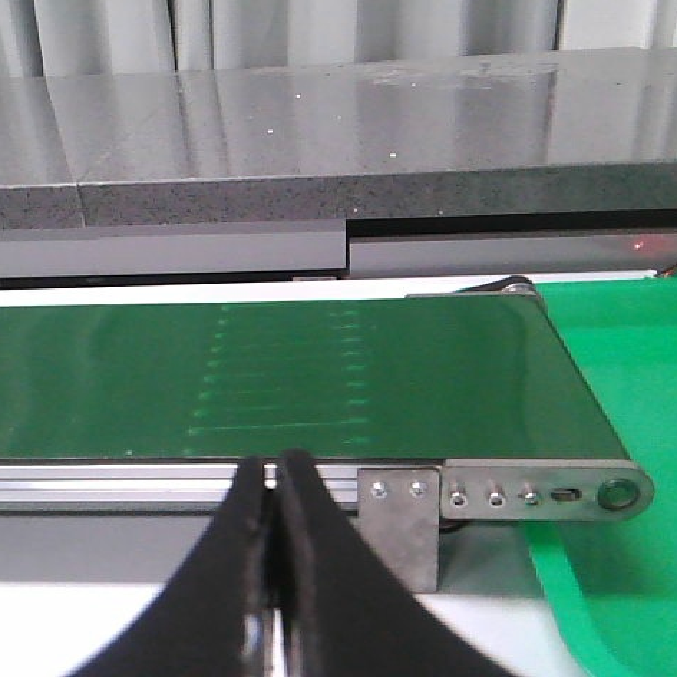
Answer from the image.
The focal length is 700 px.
Q: How far is it from the fingertips to the green tray at <637, 590>?
A: 261 mm.
Q: The green conveyor belt at <431, 376>, relative to the gripper: left side or right side?
A: Right.
Q: Tell me whether the jaws would still fall short of the green conveyor belt at <431, 376> once pushed 500 mm along their axis.
A: No.
